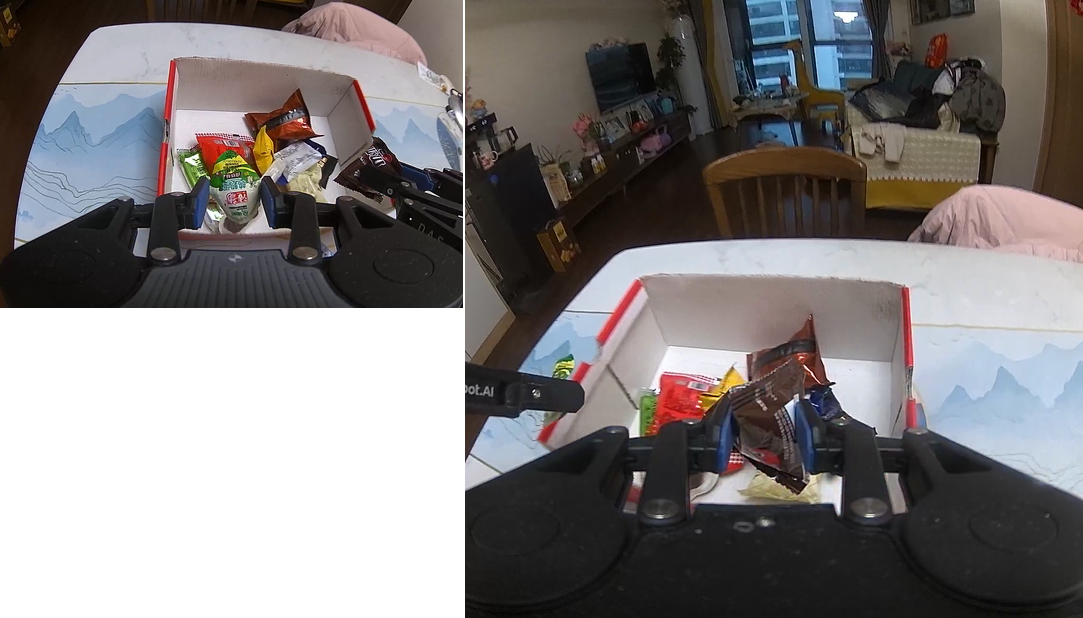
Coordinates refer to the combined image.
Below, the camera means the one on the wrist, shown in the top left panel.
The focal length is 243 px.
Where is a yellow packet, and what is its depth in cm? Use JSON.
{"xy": [263, 150], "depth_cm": 30.0}
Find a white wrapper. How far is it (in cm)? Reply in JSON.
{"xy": [297, 162], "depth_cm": 31.4}
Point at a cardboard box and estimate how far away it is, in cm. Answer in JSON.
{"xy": [263, 78], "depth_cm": 34.3}
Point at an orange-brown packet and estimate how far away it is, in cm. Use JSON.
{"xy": [286, 119], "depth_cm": 34.1}
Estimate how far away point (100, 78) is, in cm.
39.6
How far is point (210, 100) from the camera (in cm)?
37.6
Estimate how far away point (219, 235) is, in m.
0.20
